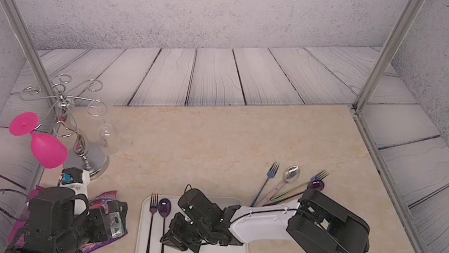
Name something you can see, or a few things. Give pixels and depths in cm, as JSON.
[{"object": "blue handled fork", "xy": [271, 172], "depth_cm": 104.7}, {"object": "pink Lot 100 gummy bag", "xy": [17, 232], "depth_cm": 48.6}, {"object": "pink handled silver spoon", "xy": [291, 174], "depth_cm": 101.7}, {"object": "clear wine glass", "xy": [110, 140], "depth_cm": 95.9}, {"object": "pink plastic wine glass", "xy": [49, 150], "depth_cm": 87.8}, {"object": "chrome glass holder stand", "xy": [84, 132], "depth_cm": 99.5}]
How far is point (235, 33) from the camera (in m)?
1.04
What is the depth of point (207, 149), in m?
1.11
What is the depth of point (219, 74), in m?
1.16
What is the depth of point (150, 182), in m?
1.03
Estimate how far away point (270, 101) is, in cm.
126.5
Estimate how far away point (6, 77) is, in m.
0.95
